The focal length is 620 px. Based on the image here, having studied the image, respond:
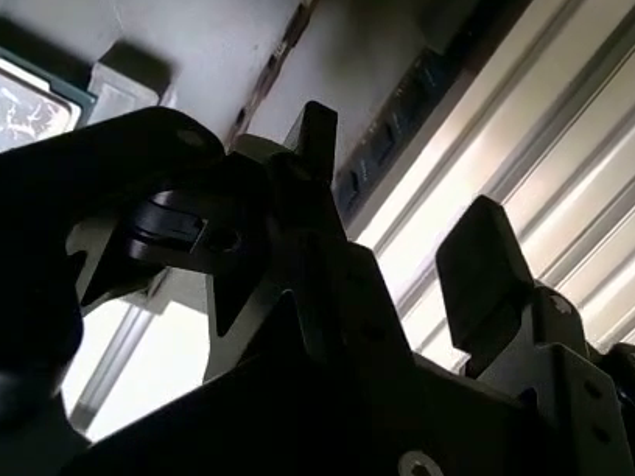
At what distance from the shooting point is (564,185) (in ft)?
0.632

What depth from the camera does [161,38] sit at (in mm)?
164

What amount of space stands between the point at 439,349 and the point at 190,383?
98 mm

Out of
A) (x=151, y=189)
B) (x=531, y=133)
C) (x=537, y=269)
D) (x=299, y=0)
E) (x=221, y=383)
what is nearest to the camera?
(x=221, y=383)

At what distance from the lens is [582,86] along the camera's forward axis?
174 mm

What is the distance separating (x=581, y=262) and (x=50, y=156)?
0.583 feet

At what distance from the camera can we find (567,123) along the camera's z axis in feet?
0.593

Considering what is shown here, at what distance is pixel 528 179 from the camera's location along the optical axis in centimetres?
19.2

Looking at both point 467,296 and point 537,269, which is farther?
point 537,269

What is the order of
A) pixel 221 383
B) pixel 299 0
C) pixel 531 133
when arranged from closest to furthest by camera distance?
pixel 221 383
pixel 299 0
pixel 531 133

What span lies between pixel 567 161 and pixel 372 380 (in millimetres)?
142

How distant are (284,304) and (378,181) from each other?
2.90 inches

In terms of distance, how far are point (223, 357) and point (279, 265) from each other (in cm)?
1.8

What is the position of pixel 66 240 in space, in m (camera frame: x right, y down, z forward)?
(-0.032, 0.000, 0.082)

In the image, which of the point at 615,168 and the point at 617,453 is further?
the point at 615,168

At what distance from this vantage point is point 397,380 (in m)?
0.074

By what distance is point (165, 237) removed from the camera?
0.105 metres

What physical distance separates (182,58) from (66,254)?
0.101m

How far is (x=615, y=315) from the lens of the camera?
22.3cm

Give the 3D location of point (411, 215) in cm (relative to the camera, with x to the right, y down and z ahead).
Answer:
(3.1, -0.7, 20.1)

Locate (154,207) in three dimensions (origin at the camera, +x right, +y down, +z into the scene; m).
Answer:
(-0.026, -0.005, 0.103)

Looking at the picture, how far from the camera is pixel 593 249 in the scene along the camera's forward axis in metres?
0.207

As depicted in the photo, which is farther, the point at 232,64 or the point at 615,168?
the point at 615,168
